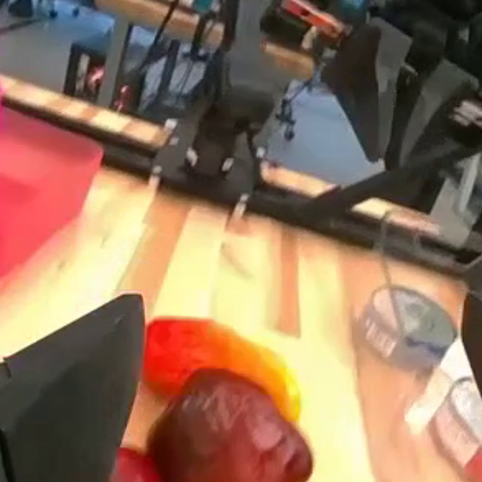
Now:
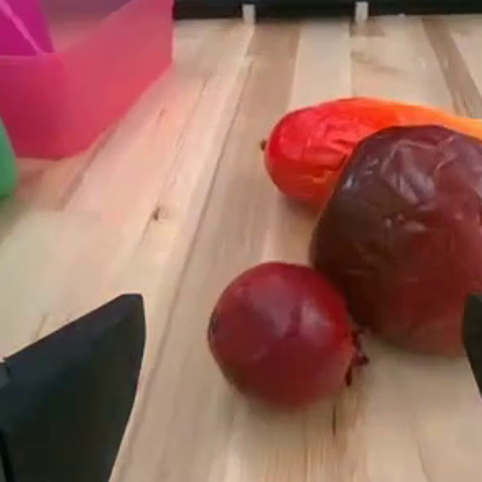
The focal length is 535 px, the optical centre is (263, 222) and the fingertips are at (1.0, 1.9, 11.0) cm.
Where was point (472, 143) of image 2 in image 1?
[261, 400]
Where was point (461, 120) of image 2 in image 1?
[267, 365]
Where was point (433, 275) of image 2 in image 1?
[217, 479]
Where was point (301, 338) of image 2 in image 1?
out of view
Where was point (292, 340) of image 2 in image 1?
out of view
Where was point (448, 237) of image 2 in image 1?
[230, 459]
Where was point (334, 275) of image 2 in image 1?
[160, 460]
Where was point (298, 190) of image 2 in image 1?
[152, 376]
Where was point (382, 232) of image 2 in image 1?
[195, 444]
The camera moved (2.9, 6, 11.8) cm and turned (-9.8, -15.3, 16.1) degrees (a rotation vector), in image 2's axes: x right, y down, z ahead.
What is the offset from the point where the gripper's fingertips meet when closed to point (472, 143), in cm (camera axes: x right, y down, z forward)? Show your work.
Same point in image 1: (261, 400)
Lens distortion: small
Corrected for the turn = (261, 400) rotated by (9.8, 15.3, -16.1) degrees = (441, 283)
Disparity in y = 283 - 143 = 140 px
Pixels from centre = 283 - 222 = 61 px
Depth = (focal length * move down - pixels from centre * move ahead) / disparity = (535 * 6 - 61 * 11.8) / 140 = (3210 - 719.8) / 140 = 2490.2 / 140 = 17.8 cm
Right of the camera = (x - centre x) * depth / focal length = (472 - 263) * 17.8 / 535 = 7.0 cm
Down from the camera = (y - centre y) * depth / focal length = (143 - 222) * 17.8 / 535 = -2.6 cm
Offset = (right, down, depth) - fingertips = (7.0, -2.6, 17.8) - (1.0, 1.9, 11.0) = (6.0, -4.5, 6.8) cm
Would the fingertips close on that exact spot? no
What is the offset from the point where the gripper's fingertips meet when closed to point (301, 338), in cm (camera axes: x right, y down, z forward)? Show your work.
Same point in image 1: out of view, so can't triangulate
Depth: about 16.1 cm
Right of the camera = (x - centre x) * depth / focal length = (301 - 263) * 16.1 / 535 = 1.1 cm
Down from the camera = (y - centre y) * depth / focal length = (338 - 222) * 16.1 / 535 = 3.5 cm
Offset = (right, down, depth) - fingertips = (1.1, 3.5, 16.1) - (1.0, 1.9, 11.0) = (0.1, 1.6, 5.1) cm
Would the fingertips close on that exact spot? no
